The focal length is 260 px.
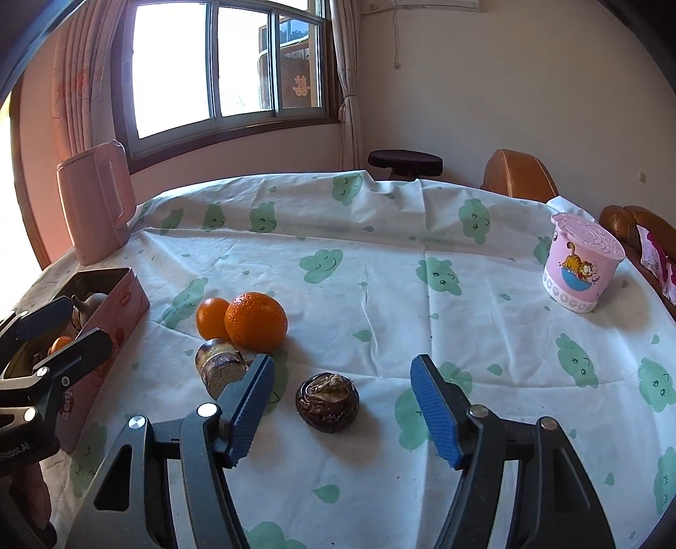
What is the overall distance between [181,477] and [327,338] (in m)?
0.147

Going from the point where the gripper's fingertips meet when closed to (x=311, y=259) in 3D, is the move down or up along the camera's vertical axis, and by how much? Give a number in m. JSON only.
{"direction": "up", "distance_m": 0.071}

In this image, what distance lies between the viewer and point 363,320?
0.207 meters

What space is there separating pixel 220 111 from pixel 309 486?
164.6cm

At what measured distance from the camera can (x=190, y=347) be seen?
187 millimetres

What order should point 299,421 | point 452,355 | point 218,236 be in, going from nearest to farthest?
point 299,421 < point 452,355 < point 218,236

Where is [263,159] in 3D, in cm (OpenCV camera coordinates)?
(-49.7, -84.0, 145.9)

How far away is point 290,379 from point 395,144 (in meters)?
2.457

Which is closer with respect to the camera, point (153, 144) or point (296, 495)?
point (296, 495)

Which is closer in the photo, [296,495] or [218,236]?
[296,495]

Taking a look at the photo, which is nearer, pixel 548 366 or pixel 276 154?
pixel 548 366

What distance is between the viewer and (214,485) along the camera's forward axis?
1.63 inches

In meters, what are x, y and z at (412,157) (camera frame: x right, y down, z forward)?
(0.550, -1.024, 1.754)

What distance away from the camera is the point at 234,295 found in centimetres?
23.6

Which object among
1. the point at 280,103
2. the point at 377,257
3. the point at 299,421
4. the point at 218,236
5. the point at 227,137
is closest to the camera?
the point at 299,421

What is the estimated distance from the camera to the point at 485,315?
0.206 m

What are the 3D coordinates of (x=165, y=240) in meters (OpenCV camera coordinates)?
(-0.280, -0.081, 0.340)

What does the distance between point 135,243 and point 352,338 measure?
43.4 centimetres

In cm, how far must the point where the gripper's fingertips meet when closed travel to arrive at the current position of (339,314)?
8.7

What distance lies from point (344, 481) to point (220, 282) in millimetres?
219

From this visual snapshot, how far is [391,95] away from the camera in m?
1.821

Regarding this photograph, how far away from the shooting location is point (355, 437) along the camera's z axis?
13.3cm

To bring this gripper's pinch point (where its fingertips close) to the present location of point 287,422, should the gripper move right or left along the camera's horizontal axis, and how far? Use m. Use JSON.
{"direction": "left", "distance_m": 0.034}

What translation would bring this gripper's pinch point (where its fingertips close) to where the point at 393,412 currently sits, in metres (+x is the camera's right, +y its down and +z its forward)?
(0.031, 0.038, 0.015)

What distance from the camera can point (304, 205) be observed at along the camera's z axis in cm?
33.5

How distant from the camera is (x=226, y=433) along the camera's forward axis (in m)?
0.063

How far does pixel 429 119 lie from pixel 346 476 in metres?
2.465
